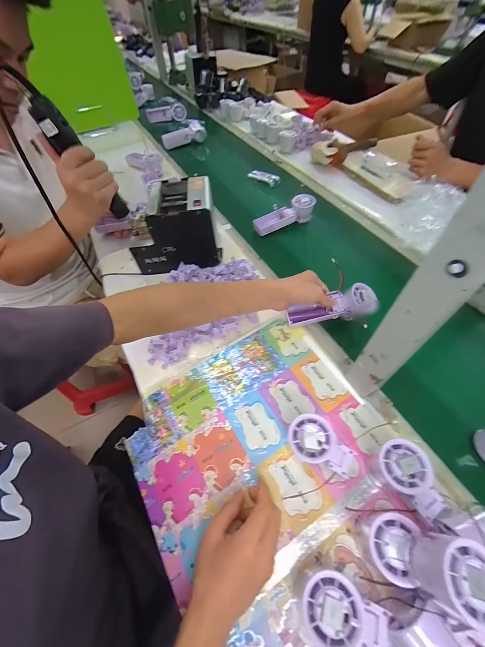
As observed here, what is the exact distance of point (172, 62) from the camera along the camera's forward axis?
1.94m

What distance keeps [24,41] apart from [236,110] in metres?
0.85

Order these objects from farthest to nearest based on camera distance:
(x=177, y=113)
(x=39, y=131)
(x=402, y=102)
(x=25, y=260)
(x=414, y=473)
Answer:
(x=177, y=113)
(x=402, y=102)
(x=25, y=260)
(x=39, y=131)
(x=414, y=473)

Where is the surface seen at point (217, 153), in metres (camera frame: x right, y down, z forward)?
(-0.105, -0.721, 1.099)

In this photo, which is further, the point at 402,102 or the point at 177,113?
the point at 177,113

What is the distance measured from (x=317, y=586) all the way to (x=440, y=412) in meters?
0.32

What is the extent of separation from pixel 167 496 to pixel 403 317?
1.235 feet

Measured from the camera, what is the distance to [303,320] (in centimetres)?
46.4

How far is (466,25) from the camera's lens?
57.47 inches

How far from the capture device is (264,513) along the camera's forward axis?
29.2 cm

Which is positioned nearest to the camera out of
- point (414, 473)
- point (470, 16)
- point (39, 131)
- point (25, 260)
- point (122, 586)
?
point (414, 473)

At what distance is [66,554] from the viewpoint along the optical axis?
9.89 inches

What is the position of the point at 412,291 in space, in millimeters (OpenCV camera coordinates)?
(164, -31, 251)

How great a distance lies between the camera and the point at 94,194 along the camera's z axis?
0.45m

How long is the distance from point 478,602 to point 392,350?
0.22 metres

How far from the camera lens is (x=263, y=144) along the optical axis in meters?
0.99

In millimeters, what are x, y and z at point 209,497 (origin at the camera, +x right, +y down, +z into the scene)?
(-44, 235, 349)

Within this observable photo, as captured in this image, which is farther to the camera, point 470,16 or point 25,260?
point 470,16

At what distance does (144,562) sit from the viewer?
0.42 meters

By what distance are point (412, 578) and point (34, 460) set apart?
391 mm

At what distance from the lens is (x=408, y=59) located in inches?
64.52

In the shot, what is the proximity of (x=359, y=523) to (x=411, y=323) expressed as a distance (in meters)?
0.26

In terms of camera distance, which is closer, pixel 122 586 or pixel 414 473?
pixel 414 473
